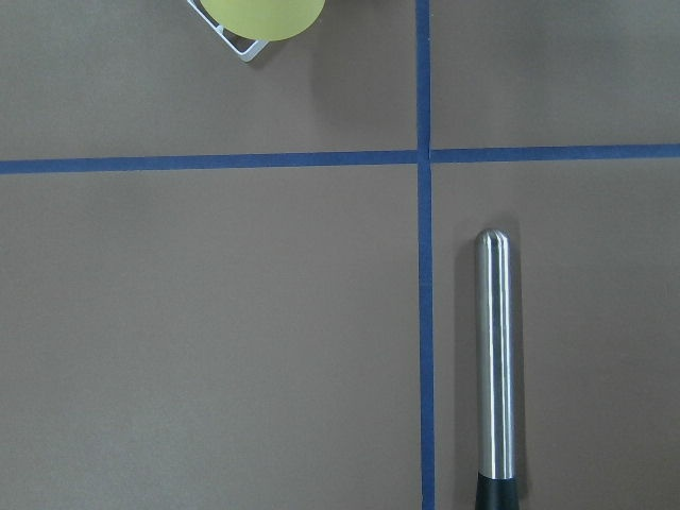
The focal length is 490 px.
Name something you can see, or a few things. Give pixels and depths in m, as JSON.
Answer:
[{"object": "steel muddler", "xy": [496, 352], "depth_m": 0.349}]

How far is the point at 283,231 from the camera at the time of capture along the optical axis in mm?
367

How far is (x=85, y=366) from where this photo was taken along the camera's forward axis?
1.240 feet

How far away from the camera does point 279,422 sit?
1.223ft

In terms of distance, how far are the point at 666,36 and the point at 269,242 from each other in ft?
1.056

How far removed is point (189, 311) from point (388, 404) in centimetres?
16.4

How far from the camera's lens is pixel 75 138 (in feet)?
1.220

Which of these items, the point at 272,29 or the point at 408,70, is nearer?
the point at 272,29

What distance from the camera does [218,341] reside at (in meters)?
0.373

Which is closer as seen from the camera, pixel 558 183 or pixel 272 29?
pixel 272 29

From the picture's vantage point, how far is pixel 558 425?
363 mm

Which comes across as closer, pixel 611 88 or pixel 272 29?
pixel 272 29

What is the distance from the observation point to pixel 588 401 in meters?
0.362

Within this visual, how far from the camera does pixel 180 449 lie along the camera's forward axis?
37.7cm

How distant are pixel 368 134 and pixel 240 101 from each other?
9.7 cm

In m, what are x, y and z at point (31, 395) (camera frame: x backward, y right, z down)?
(-0.381, -0.239, 0.107)

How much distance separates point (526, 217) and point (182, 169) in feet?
0.840

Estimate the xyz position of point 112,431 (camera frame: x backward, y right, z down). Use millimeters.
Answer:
(-379, -175, 134)
